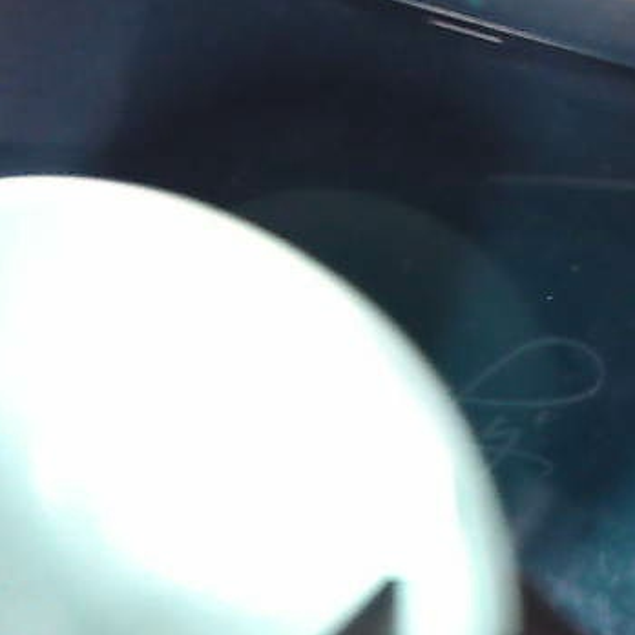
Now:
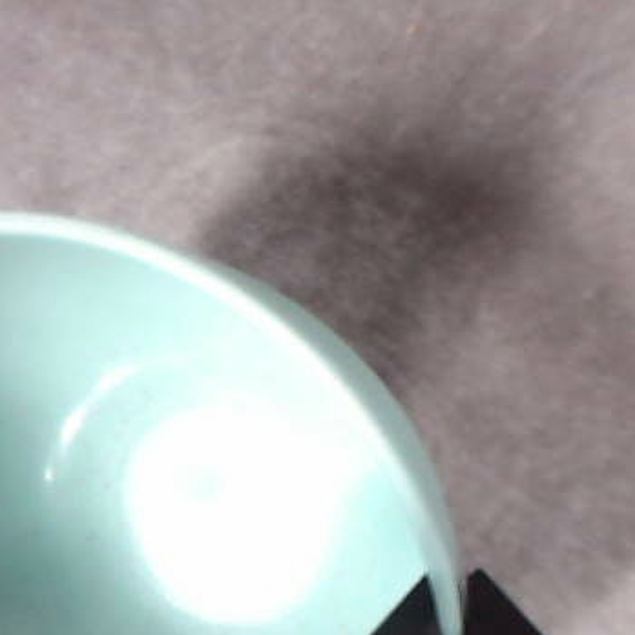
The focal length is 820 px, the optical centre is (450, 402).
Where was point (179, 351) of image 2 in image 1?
out of view
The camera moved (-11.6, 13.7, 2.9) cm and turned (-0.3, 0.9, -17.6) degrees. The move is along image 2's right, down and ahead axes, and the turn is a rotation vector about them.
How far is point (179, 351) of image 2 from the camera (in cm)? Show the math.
In image 1: out of view, so can't triangulate
Depth by eye ≈ 15.4 cm
